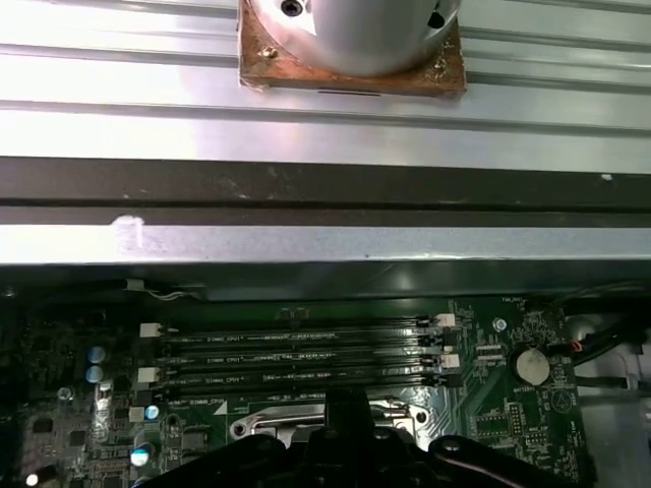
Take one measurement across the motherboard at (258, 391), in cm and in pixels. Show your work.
Actual size ≈ 29.0 cm
Endpoints: (24, 396), (576, 386)
Size in pixels = √((576 − 24)² + (396 − 386)²) = 552 px
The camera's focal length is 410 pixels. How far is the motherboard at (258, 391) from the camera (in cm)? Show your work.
Distance from the camera = focal length × actual size ÷ size in pixels = 410 × 29.0 ÷ 552 = 21.5 cm
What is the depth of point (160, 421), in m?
0.195
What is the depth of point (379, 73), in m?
0.271
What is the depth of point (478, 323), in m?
0.230
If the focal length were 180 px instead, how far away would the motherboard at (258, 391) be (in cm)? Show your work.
Distance from the camera = focal length × actual size ÷ size in pixels = 180 × 29.0 ÷ 552 = 9.5 cm
